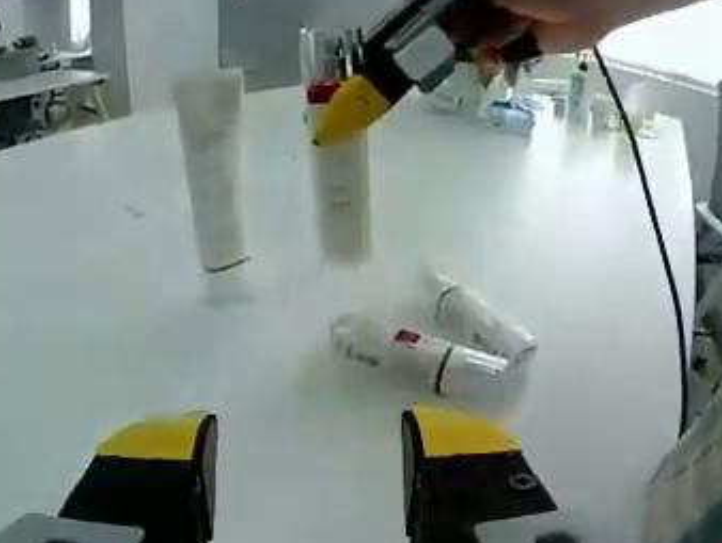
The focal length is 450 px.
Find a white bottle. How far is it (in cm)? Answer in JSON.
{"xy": [475, 323], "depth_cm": 29.7}
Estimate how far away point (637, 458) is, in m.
0.19
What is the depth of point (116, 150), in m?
0.79
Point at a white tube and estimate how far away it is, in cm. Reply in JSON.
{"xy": [208, 99], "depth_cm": 30.9}
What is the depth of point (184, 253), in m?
0.44
